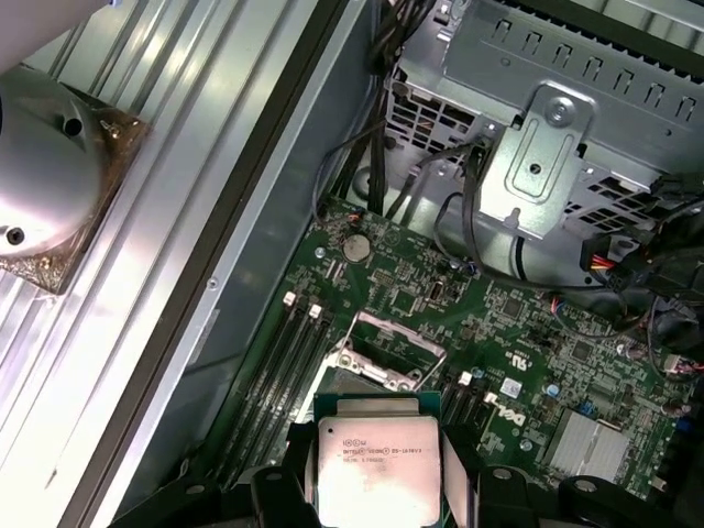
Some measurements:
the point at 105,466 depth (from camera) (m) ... 0.172
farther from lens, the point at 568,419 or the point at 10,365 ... point at 10,365
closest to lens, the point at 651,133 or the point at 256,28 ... point at 651,133
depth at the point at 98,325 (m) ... 0.354
